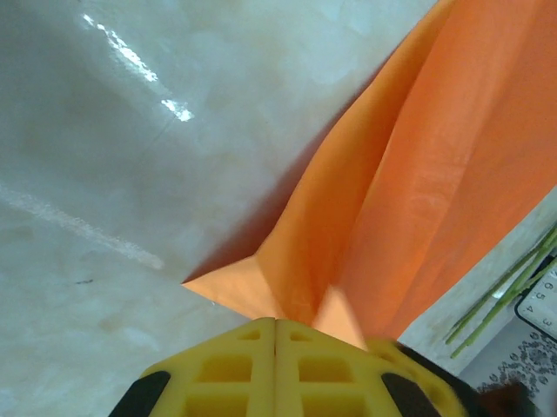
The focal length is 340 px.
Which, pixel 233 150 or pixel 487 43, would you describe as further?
pixel 487 43

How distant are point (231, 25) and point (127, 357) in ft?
0.528

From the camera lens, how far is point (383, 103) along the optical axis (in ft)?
0.575

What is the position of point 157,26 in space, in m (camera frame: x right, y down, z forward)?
(-0.036, -0.058, 0.106)

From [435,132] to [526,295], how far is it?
1.783 feet

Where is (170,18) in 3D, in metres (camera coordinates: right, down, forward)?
(-0.032, -0.061, 0.107)

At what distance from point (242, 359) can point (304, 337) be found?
0.053 feet

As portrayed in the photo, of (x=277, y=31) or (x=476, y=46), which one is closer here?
(x=277, y=31)

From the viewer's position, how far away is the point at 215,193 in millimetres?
150

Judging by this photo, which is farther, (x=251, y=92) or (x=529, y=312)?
(x=529, y=312)

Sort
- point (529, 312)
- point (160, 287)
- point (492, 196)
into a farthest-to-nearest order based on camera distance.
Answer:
point (529, 312), point (492, 196), point (160, 287)

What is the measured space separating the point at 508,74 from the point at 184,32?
8.54 inches

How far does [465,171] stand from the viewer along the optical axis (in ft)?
0.847

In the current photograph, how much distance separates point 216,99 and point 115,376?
0.148 m

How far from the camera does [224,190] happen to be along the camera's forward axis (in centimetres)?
15.2

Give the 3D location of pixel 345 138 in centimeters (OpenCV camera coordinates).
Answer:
(3.7, -3.6, 17.1)

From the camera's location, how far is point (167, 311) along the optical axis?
171mm

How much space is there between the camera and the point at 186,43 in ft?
0.371

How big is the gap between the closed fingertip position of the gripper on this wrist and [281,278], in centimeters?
9.3

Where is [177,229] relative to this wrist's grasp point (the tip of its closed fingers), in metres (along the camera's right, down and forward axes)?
(-0.042, -0.026, 0.055)

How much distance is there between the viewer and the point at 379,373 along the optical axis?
0.208 ft

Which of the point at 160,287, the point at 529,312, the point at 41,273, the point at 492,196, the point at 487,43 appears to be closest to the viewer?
the point at 41,273

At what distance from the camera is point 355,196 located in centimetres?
20.1

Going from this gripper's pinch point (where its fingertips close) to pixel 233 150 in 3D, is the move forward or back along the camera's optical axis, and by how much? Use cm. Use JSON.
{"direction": "forward", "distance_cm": 5.0}

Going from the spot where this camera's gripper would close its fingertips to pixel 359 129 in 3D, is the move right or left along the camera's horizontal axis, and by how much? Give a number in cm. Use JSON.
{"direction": "right", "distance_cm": 4.3}

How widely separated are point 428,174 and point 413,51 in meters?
0.093

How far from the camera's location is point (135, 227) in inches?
5.43
